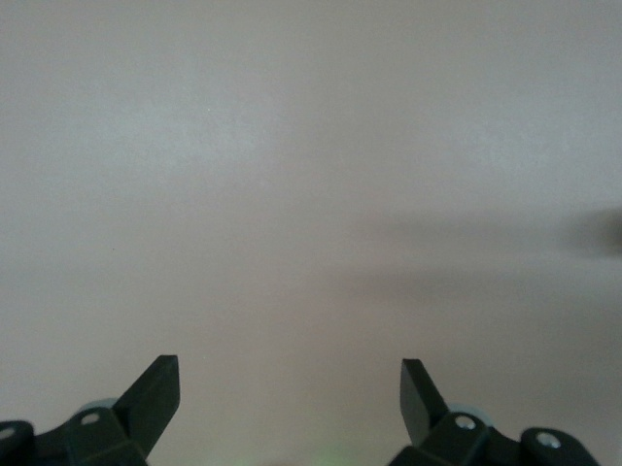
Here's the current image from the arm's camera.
Operator: How far from the camera would you say the spot at (346,317) is?
Robot: 63.4 cm
Operator: Check whether the distance from the camera to the spot at (432,19) is below 90 cm.
Robot: yes
Operator: At what distance from the camera does the spot at (60,26) appear?
Robot: 55.2 cm
Operator: Tell me how far it is between the spot at (60,26) and the spot at (561,202).
Robot: 81.8 cm
Operator: Depth estimate for the spot at (318,204), please.
Robot: 60.1 cm
